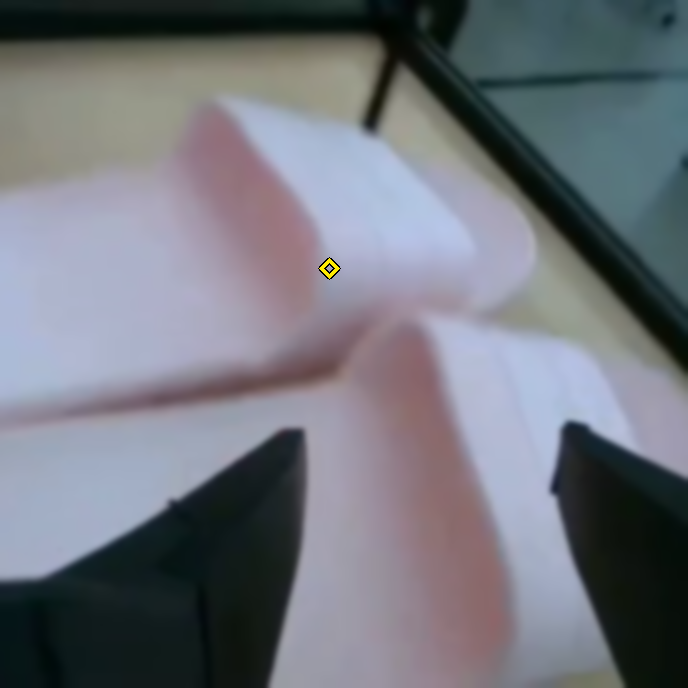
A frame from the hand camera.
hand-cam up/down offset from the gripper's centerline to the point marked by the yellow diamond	up 15 mm
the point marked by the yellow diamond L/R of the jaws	left
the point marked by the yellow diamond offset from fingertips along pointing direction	74 mm
